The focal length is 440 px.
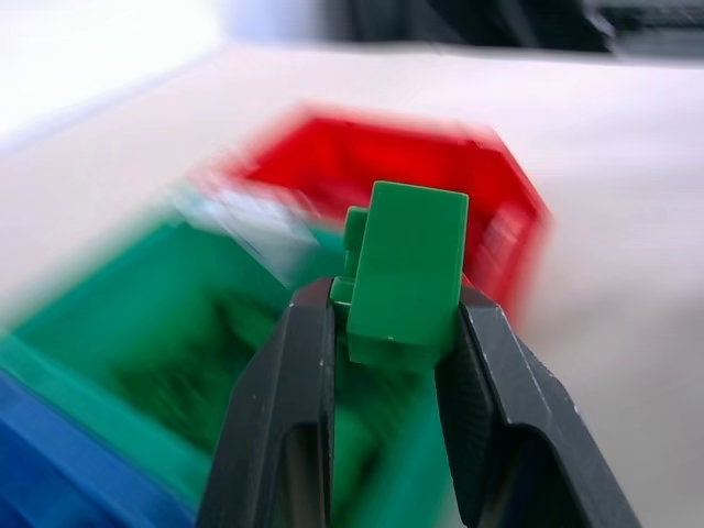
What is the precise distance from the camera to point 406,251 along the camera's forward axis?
0.084 meters

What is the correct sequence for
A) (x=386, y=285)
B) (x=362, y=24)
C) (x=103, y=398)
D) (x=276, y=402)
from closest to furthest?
(x=276, y=402) < (x=386, y=285) < (x=103, y=398) < (x=362, y=24)

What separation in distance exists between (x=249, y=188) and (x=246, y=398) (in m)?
0.248

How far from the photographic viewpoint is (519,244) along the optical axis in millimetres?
244

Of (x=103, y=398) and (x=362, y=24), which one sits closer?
(x=103, y=398)

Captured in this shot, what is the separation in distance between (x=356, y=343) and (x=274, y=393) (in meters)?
0.023

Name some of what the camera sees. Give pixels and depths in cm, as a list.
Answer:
- small green studded plastic brick (404,275): 8.2 cm

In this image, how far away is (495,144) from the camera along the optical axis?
0.271 meters

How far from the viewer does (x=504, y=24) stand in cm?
85.7

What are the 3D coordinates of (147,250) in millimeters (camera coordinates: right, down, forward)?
(-104, -8, 220)

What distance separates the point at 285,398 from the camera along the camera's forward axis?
6.1cm

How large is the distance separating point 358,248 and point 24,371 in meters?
0.150

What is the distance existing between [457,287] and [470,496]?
3.5 cm

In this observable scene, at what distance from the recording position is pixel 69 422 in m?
0.145

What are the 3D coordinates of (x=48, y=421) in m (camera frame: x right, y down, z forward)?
(-0.103, 0.054, 0.146)

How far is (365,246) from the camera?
8.5 centimetres

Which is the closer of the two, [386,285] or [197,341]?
[386,285]

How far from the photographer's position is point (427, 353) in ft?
0.255
